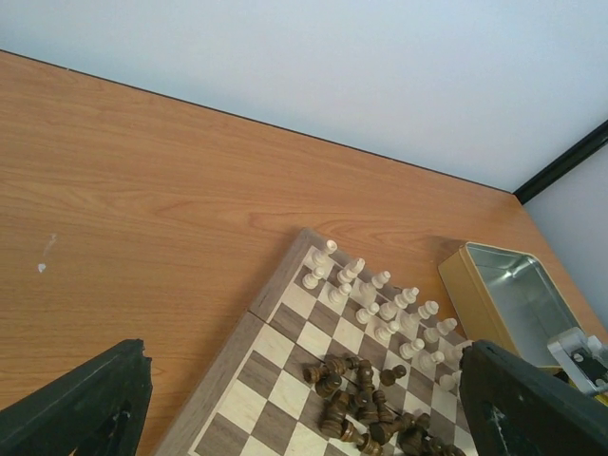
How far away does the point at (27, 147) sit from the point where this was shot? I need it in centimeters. Looks like 37.0 centimeters.
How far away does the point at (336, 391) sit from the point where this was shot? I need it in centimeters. Looks like 32.4 centimeters.
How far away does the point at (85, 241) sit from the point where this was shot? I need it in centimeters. Looks like 33.9 centimeters.
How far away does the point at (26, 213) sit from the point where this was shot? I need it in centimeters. Looks like 33.0 centimeters.
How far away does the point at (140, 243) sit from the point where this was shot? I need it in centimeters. Looks like 36.3 centimeters.
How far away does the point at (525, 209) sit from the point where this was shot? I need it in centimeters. Looks like 91.9 centimeters.
